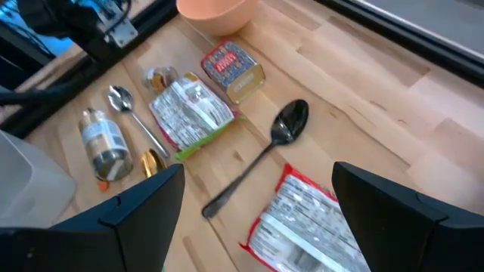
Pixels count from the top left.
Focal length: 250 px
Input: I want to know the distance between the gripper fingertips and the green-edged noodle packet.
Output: 27.6 centimetres away.
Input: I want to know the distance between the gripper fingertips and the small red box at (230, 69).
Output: 28.0 centimetres away.
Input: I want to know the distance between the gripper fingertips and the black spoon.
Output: 23.2 centimetres away.
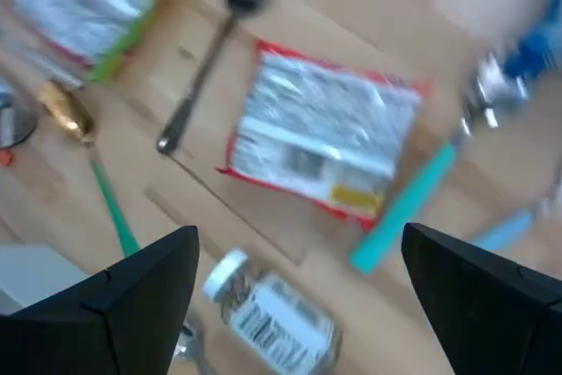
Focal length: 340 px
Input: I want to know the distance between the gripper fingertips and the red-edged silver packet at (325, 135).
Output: 14.5 centimetres away.
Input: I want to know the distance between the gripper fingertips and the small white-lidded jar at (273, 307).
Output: 14.6 centimetres away.
